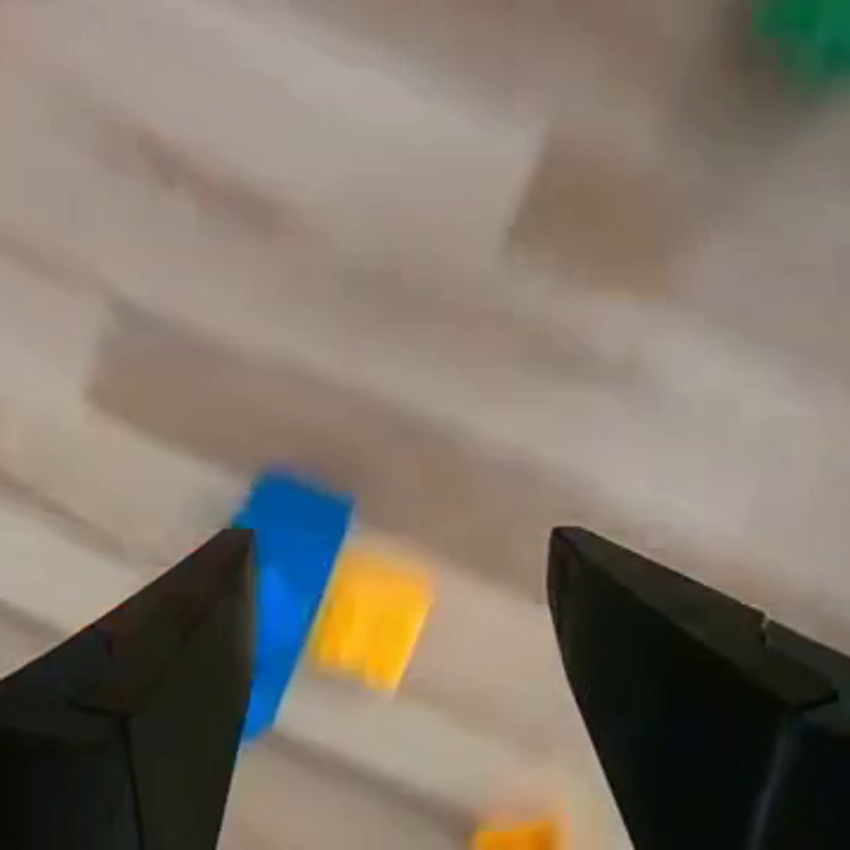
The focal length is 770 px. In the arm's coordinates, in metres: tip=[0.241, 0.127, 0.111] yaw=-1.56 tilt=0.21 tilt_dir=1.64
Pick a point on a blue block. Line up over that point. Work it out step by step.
Blue block: at (284, 593)
Spot straight below the gripper: (465, 336)
Error right in the image ≈ -0.042 m
Error up in the image ≈ -0.060 m
Image right, in the arm's axes = (cos(yaw), sin(yaw)) = (cos(-1.56), sin(-1.56)) = (0.011, -1.000)
Image up, in the arm's axes = (-sin(yaw), cos(yaw)) = (1.000, 0.011)
Move = error right × image right + error up × image up = -0.042 × (0.011, -1.000) + (-0.060) × (1.000, 0.011) = (-0.060, 0.041) m
Target = tip + move = (0.241, 0.127) + (-0.060, 0.041) = (0.181, 0.168) m
Distance to move = √((-0.060)² + 0.041²) = 0.073 m
Lined up already (within 0.02 m)? 0.073 ≥ 0.02, so no
